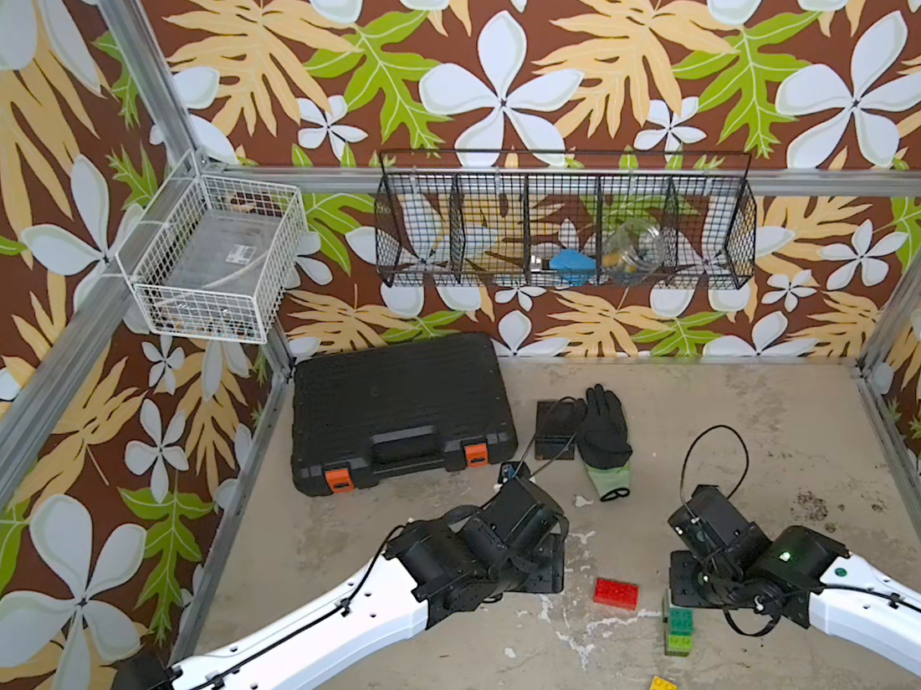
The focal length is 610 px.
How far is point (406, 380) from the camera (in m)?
1.169
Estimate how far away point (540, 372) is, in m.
1.216
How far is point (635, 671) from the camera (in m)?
0.856
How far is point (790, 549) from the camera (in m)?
0.576
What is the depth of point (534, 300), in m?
1.156
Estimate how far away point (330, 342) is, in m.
1.233
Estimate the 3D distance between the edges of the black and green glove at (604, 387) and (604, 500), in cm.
23.4
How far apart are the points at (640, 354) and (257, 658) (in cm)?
96.8
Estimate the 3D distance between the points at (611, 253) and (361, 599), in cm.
64.5
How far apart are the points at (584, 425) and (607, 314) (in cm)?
22.9
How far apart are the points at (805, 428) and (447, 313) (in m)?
0.709
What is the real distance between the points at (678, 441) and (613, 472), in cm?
14.6
